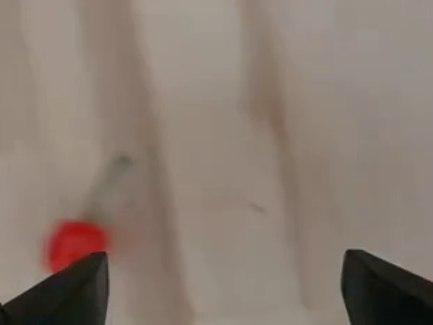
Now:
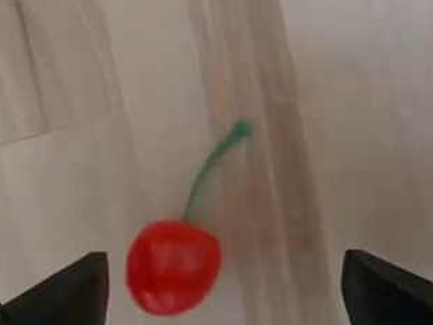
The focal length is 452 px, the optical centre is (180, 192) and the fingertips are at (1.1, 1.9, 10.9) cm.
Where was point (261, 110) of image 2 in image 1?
[140, 149]
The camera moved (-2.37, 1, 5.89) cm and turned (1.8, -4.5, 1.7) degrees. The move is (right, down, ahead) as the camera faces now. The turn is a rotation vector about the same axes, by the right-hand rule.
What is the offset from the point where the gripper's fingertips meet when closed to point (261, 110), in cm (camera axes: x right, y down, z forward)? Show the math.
Same point in image 1: (140, 149)
Lens distortion: small
Corrected for the turn = (140, 149) rotated by (-1.8, 4.5, -1.7) degrees = (175, 164)
Parallax in x = 175 - 261 = -86 px
Pixels from centre = 175 - 180 = -5 px
Depth = (focal length * move right - pixels from centre * move ahead) / parallax = (452 * (-2.37) - (-5) * 5.89) / (-86) = (-1071.24 - (-29.45)) / (-86) = -1041.79 / (-86) = 12.1 cm
Right of the camera = (x - centre x) * depth / focal length = (261 - 180) * 12.1 / 452 = 2.2 cm
Down from the camera = (y - centre y) * depth / focal length = (110 - 192) * 12.1 / 452 = -2.2 cm
Offset = (right, down, depth) - fingertips = (2.2, -2.2, 12.1) - (1.1, 1.9, 10.9) = (1.1, -4.1, 1.2) cm
Between the fingers? no
